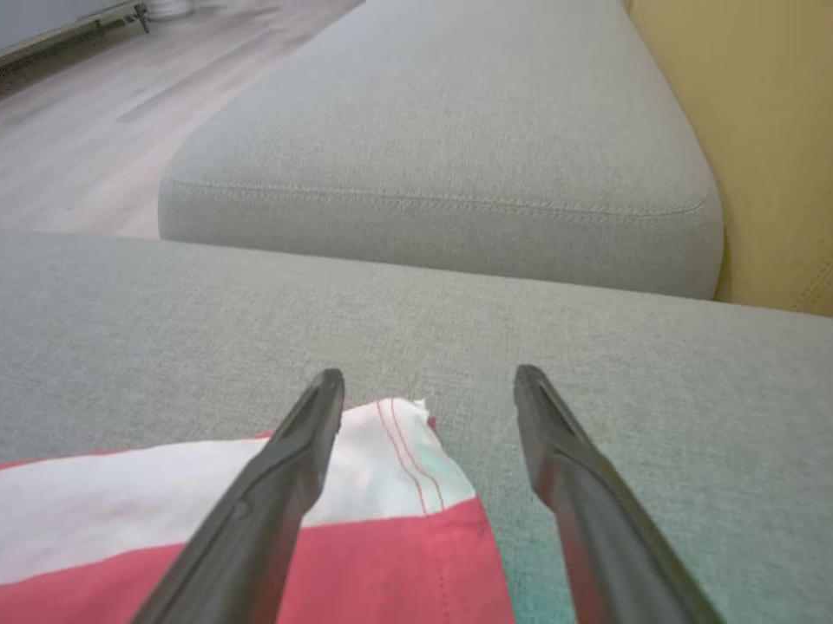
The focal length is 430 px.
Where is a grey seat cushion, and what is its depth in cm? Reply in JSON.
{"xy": [456, 147], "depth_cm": 37.8}
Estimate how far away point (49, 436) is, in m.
0.163
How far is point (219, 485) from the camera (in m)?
0.132
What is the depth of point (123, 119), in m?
1.453
